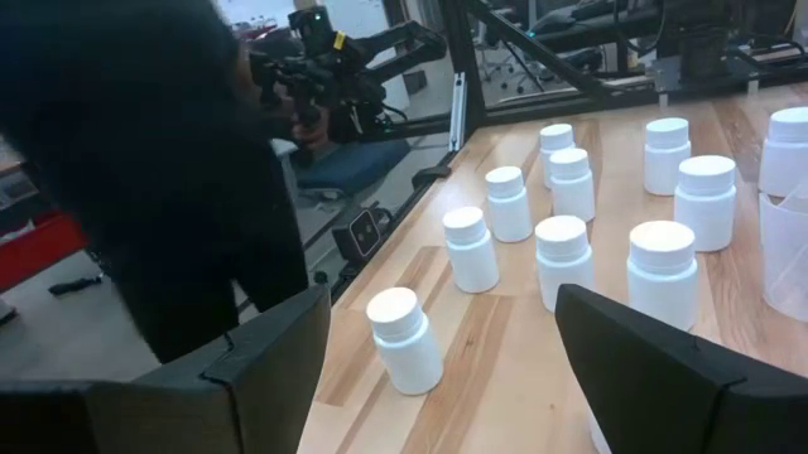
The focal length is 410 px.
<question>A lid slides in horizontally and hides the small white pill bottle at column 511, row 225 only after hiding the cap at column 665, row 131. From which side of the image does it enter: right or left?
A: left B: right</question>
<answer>B: right</answer>
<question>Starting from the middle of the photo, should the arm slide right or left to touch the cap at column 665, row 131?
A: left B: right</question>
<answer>B: right</answer>
